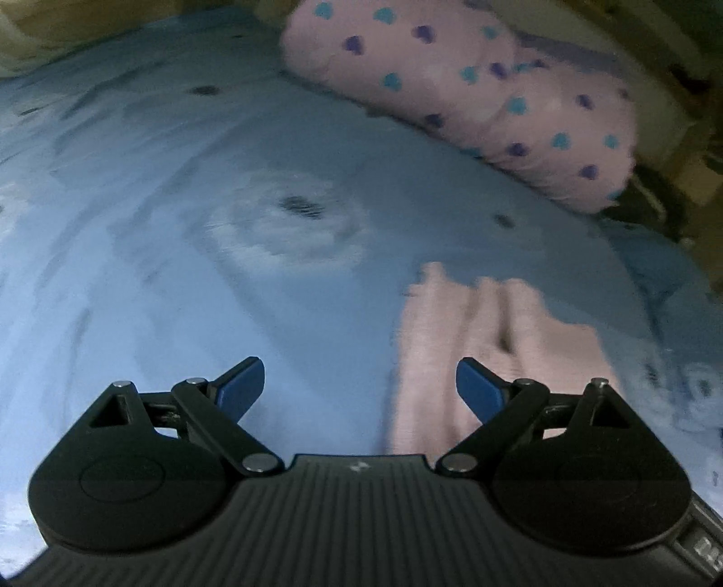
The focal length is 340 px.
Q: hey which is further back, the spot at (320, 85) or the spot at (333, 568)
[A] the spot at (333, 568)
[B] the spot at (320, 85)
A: [B]
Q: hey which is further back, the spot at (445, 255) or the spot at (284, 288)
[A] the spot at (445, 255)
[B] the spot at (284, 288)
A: [A]
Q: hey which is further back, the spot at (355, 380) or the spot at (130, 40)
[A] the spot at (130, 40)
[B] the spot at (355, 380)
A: [A]
